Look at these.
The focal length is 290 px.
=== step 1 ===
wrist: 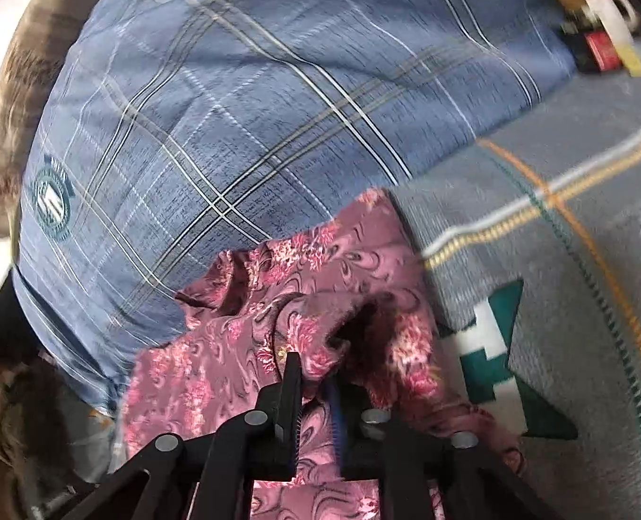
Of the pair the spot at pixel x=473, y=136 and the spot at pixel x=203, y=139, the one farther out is the spot at pixel x=203, y=139.
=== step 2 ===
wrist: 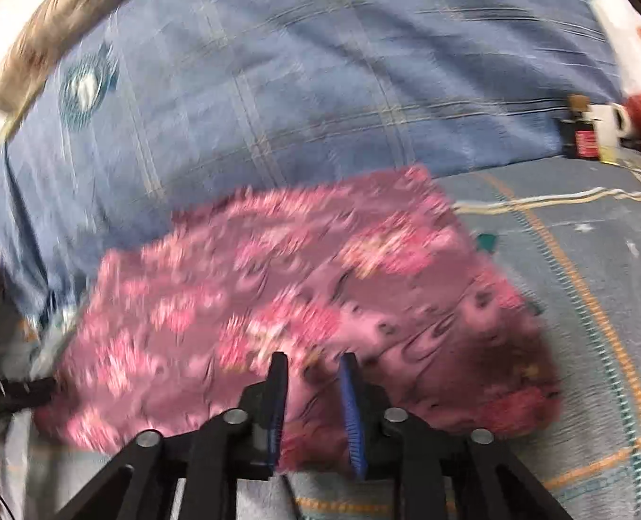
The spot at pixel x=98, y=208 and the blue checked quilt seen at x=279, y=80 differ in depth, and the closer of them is the blue checked quilt seen at x=279, y=80.
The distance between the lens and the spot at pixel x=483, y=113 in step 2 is 0.266 m.
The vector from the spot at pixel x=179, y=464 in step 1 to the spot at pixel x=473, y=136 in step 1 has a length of 0.271 m.
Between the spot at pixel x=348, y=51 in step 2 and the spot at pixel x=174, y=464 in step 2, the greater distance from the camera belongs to the spot at pixel x=348, y=51 in step 2.
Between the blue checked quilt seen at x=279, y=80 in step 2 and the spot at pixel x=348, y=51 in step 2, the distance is 0.083 m.
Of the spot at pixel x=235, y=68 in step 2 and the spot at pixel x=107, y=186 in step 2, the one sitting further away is the spot at pixel x=107, y=186 in step 2.
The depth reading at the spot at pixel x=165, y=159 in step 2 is 0.316 m.
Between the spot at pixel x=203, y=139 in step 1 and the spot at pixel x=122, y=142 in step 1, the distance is 0.115 m.
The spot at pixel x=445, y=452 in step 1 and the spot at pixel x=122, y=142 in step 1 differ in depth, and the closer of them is the spot at pixel x=445, y=452 in step 1.
